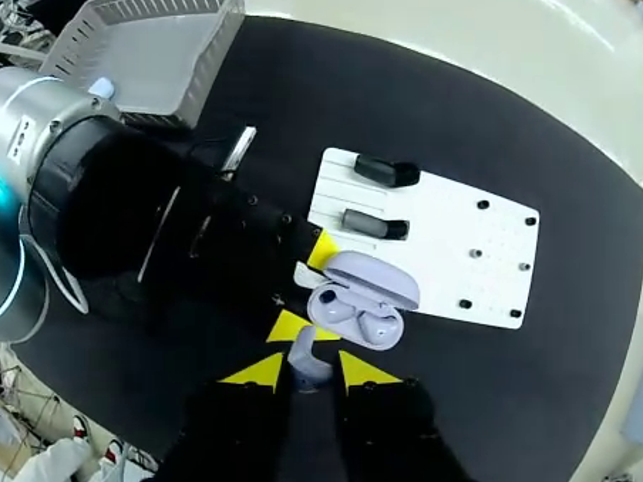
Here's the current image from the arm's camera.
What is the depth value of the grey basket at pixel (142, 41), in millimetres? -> Approximately 343 millimeters.
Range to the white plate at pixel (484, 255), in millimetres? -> That's 321 millimeters.
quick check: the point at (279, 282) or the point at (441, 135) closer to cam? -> I'd say the point at (279, 282).
